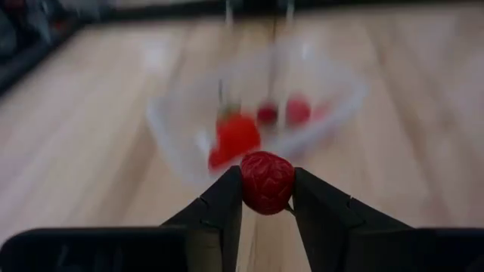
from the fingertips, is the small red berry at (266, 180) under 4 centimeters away Yes
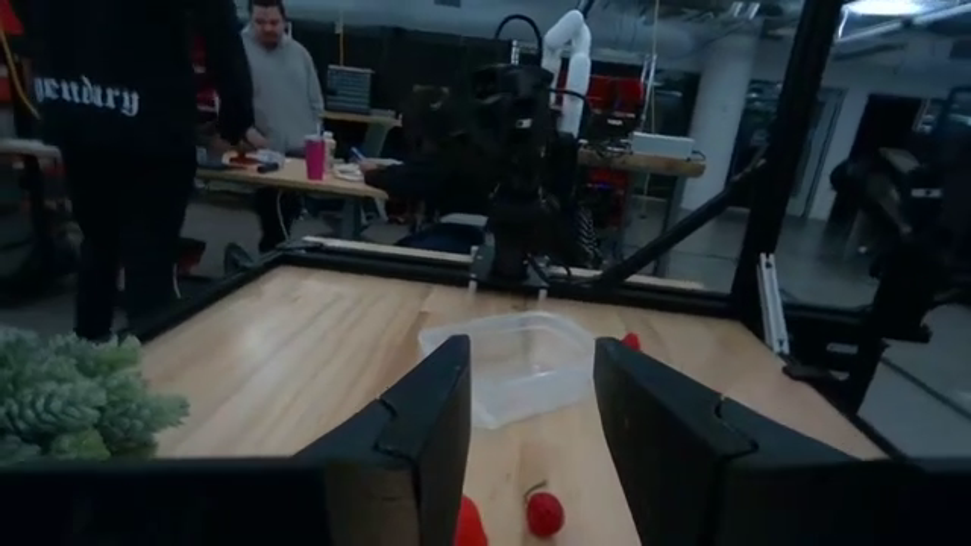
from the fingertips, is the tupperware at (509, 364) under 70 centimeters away Yes
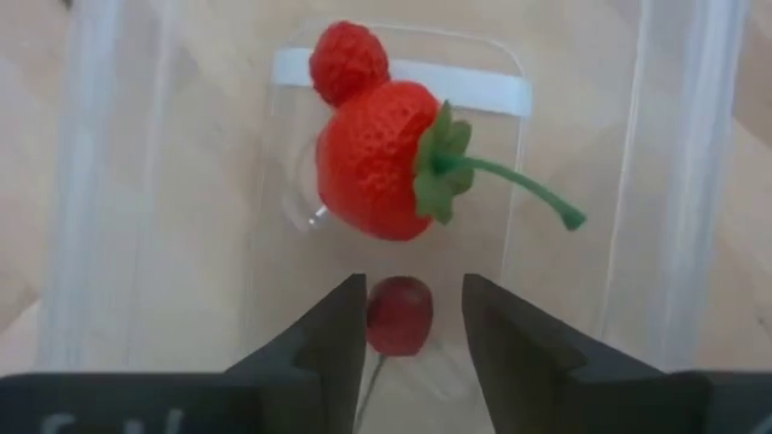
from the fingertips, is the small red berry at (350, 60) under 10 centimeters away Yes
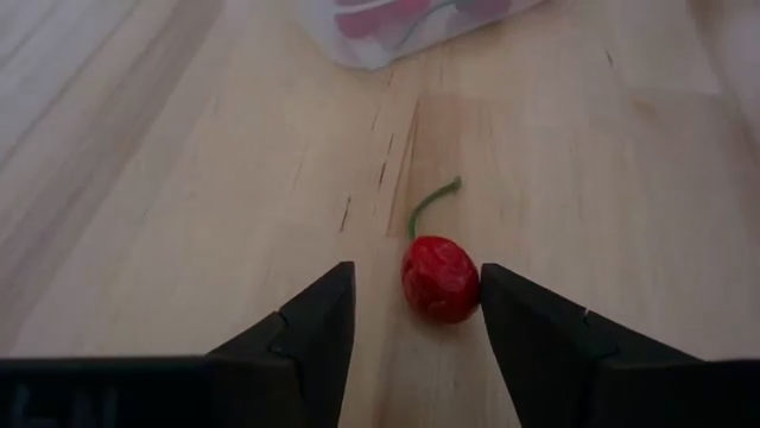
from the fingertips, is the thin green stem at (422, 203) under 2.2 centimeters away No
